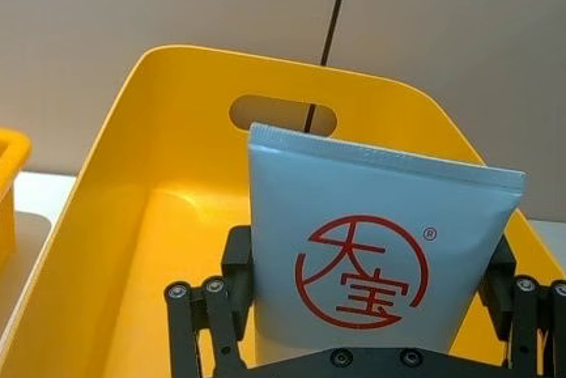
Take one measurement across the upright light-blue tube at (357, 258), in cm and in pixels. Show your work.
True size ≈ 6.7 cm
Endpoints: (252, 239), (478, 281)
Size in the image = √((478 − 252)² + (281 − 239)²) = 230 px
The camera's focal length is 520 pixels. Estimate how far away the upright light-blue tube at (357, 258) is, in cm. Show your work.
Depth = focal length × true size / size in the image = 520 × 6.7 / 230 = 15.1 cm
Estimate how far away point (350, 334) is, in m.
0.154
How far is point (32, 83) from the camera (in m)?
0.346
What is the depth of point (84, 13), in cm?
32.9
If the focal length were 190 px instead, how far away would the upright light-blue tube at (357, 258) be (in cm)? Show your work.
Depth = focal length × true size / size in the image = 190 × 6.7 / 230 = 5.5 cm
